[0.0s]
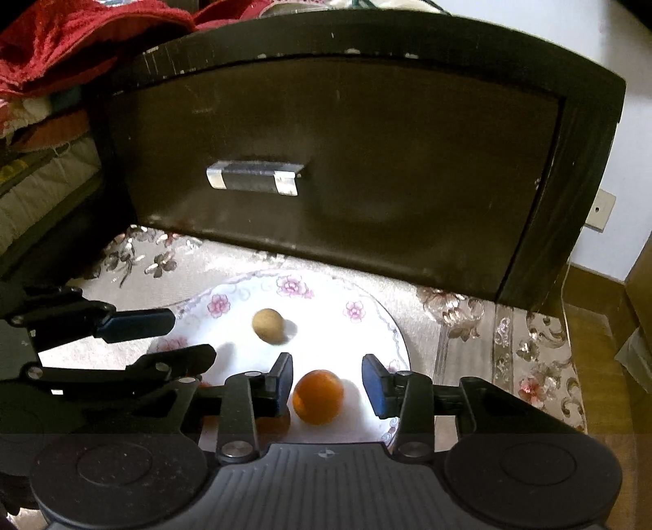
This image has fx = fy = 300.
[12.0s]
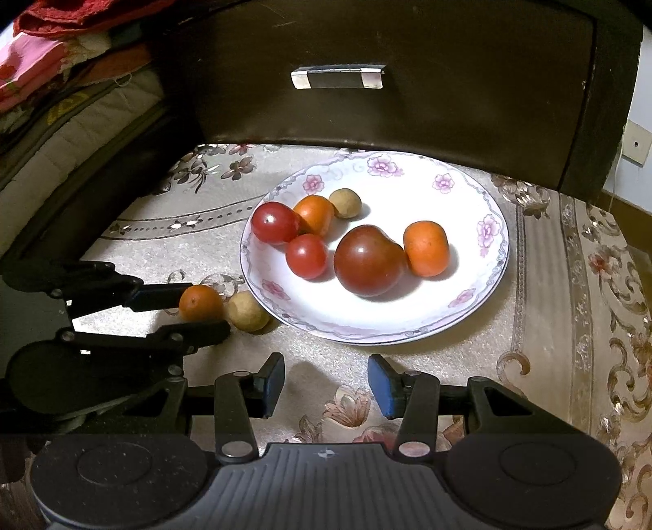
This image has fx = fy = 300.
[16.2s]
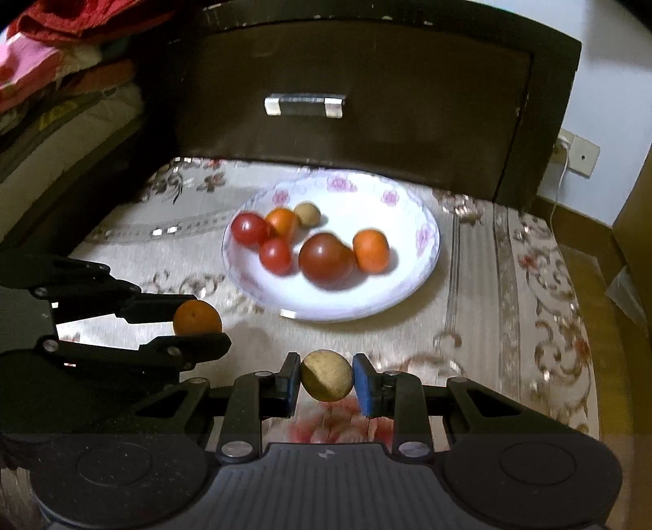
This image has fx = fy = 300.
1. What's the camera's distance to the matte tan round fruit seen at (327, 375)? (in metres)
0.129 m
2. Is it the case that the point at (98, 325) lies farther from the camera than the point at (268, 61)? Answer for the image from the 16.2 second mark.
no
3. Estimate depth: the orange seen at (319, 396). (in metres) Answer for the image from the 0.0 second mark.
0.144 m
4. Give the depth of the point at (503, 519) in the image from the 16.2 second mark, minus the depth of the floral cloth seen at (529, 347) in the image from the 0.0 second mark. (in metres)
-0.176 m
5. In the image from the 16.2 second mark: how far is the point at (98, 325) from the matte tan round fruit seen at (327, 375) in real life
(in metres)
0.233 m
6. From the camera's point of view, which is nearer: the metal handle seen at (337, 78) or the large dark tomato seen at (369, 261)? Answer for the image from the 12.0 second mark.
the large dark tomato
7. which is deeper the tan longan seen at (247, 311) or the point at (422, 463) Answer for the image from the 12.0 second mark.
the tan longan seen at (247, 311)
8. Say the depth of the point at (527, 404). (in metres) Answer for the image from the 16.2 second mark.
0.165 m
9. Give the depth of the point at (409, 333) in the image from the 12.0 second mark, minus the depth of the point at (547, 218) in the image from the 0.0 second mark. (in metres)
-0.034 m
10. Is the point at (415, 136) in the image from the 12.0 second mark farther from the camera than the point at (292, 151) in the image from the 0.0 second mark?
yes
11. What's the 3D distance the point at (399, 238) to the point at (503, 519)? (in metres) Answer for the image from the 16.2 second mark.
0.244 m
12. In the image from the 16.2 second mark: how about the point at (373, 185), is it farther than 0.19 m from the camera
yes
